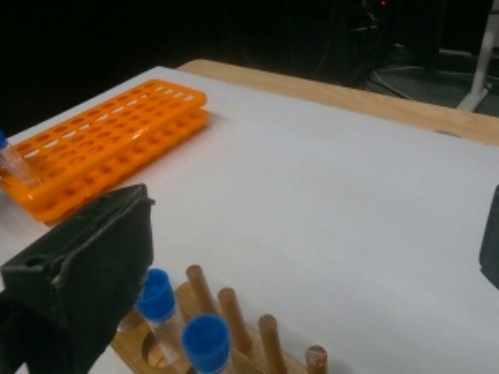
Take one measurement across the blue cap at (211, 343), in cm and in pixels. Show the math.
Real size: about 1.6 cm
Endpoints: (182, 343), (229, 343)
Apparent size = 229 - 182 = 47 px
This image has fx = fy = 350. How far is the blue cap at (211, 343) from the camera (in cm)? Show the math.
Distance = focal length * real size / apparent size = 350 * 1.6 / 47 = 11.9 cm
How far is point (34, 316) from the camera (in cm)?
5.7
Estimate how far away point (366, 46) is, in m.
1.87
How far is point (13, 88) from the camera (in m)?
1.02
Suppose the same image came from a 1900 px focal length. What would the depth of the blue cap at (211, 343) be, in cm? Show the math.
Distance = focal length * real size / apparent size = 1900 * 1.6 / 47 = 64.7 cm
